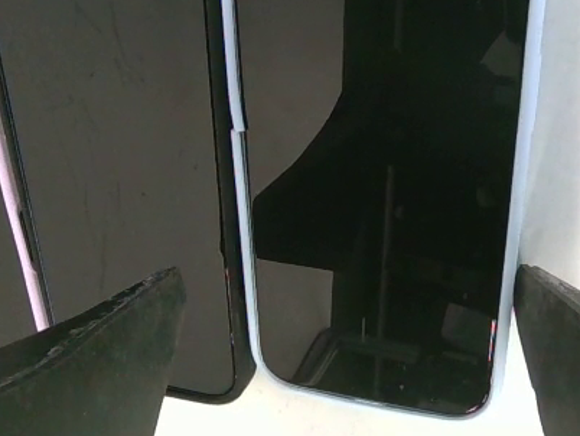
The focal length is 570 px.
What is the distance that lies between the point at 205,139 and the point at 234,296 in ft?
0.160

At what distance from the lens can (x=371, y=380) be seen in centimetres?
16.4

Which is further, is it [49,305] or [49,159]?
[49,305]

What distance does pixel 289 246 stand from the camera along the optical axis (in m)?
0.159

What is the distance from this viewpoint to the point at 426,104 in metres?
0.131

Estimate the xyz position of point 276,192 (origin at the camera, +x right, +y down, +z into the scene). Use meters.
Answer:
(-0.003, -0.007, 0.154)

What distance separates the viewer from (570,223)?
13.7 cm

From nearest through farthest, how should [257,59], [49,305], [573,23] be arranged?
1. [573,23]
2. [257,59]
3. [49,305]

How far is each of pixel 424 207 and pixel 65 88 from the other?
108 millimetres

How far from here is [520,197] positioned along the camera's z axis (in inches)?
5.15

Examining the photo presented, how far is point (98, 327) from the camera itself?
4.24 inches

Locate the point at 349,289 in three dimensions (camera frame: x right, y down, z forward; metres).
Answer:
(0.017, 0.020, 0.156)

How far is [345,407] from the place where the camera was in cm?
18.3

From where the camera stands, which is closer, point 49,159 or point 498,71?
point 498,71

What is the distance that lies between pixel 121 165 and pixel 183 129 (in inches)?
0.98

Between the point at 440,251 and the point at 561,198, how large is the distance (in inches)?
1.32

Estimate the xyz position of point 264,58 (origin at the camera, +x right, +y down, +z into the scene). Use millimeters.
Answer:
(-6, -40, 142)

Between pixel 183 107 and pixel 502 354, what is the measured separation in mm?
109

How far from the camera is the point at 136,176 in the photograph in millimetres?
171

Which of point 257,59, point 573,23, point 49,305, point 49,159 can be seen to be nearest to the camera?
point 573,23

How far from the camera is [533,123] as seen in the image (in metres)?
0.127

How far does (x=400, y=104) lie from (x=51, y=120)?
10.5 cm

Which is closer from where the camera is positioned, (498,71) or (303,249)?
(498,71)
